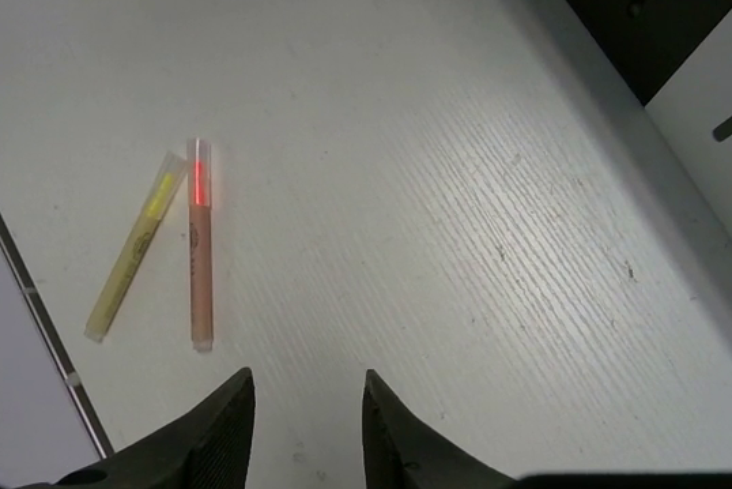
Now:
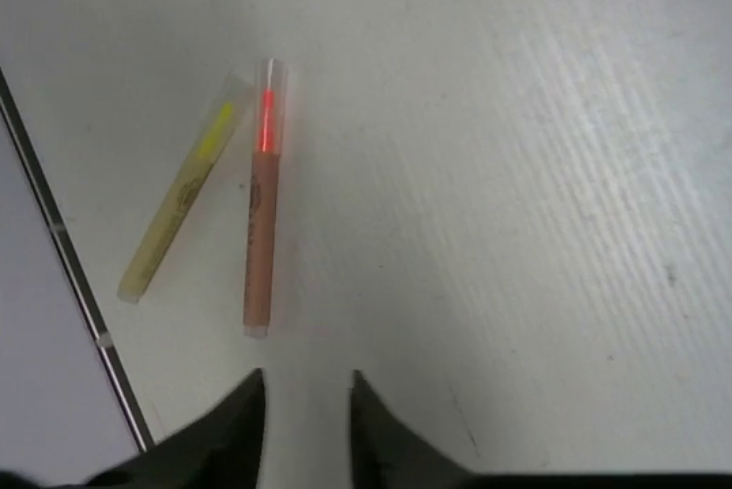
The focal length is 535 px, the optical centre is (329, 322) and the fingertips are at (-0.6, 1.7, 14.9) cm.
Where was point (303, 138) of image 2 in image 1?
[227, 192]
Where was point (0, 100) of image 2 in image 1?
out of view
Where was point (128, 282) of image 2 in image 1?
[93, 322]
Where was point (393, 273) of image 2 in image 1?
[306, 283]
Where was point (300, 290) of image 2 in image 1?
[235, 308]
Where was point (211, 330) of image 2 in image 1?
[165, 353]
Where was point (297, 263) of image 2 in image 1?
[231, 287]
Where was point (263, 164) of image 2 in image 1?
[198, 213]
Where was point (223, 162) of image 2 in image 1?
[168, 219]
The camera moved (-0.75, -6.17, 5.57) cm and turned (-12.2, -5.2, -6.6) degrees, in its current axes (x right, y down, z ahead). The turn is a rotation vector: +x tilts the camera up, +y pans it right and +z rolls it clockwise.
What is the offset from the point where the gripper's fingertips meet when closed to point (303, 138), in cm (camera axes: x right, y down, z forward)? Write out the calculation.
Match in image 1: (227, 192)
Lens distortion: small
Without the rotation = (227, 192) rotated by (12.2, 5.2, 6.6) degrees = (294, 56)
Shift in y = 56 − 138 = -82 px
Pixels from centre = 56 − 322 = -266 px
Depth = (focal length × move down − pixels from centre × move ahead) / shift = (535 × (-6.17) − (-266) × 5.57) / (-82) = (-3300.95 − (-1481.62)) / (-82) = -1819.33 / (-82) = 22.2 cm
Right of the camera = (x − centre x) × depth / focal length = (303 − 329) × 22.2 / 535 = -1.1 cm
Down from the camera = (y − centre y) × depth / focal length = (138 − 322) × 22.2 / 535 = -7.6 cm
Offset = (right, down, depth) − fingertips = (-1.1, -7.6, 22.2) − (-0.6, 1.7, 14.9) = (-0.5, -9.3, 7.3) cm
Would the fingertips close on that exact spot? no
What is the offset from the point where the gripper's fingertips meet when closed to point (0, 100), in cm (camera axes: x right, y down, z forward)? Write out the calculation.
Match in image 1: out of view, so can't triangulate
Estimated depth ≈ 27.6 cm
Right of the camera ≈ -17.2 cm
Down from the camera ≈ -11.7 cm
Offset = (right, down, depth) − fingertips = (-17.2, -11.7, 27.6) − (-0.6, 1.7, 14.9) = (-16.6, -13.4, 12.7) cm
Would the fingertips close on that exact spot? no
